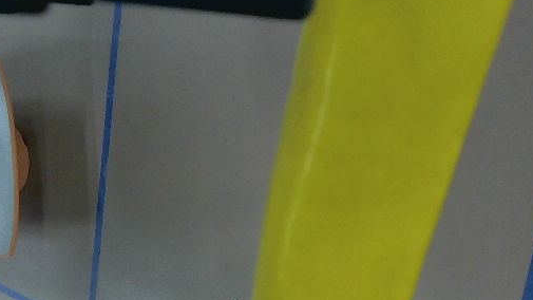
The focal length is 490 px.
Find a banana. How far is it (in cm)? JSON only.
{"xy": [404, 25], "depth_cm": 9.7}
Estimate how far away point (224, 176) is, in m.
0.431
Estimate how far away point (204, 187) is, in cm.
44.3
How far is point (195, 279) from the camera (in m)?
0.456
